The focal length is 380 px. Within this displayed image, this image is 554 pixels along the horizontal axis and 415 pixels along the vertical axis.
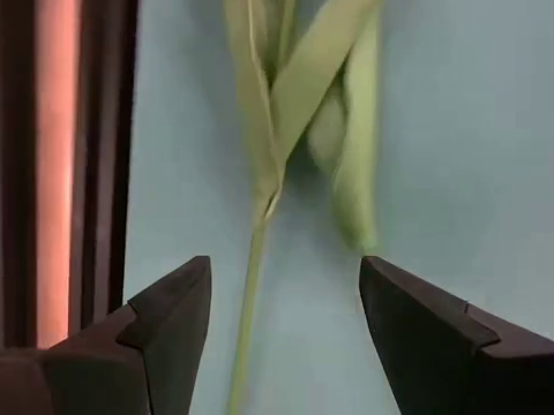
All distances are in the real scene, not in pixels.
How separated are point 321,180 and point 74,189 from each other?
10.5 cm

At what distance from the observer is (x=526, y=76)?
122mm

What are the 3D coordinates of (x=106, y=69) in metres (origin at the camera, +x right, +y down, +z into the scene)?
(-0.067, -0.054, 0.143)

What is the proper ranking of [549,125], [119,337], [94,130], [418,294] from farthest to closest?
[94,130], [549,125], [418,294], [119,337]

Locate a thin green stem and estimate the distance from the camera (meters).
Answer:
(253,293), 0.154 meters

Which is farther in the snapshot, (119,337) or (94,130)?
(94,130)

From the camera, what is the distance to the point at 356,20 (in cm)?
12.2

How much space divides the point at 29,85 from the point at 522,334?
18.8cm

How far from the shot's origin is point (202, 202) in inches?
5.86

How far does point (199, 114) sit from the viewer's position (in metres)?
0.142

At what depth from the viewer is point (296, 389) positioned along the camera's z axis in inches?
6.26

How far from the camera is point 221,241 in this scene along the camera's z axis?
0.496 feet

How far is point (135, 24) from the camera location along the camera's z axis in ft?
0.453

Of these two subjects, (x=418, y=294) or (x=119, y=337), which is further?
(x=418, y=294)

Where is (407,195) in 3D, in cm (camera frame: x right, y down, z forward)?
(4.6, -0.4, 13.6)

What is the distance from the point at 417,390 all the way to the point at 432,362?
10 millimetres

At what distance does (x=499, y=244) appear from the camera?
0.133 m

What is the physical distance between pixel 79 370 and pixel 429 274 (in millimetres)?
128
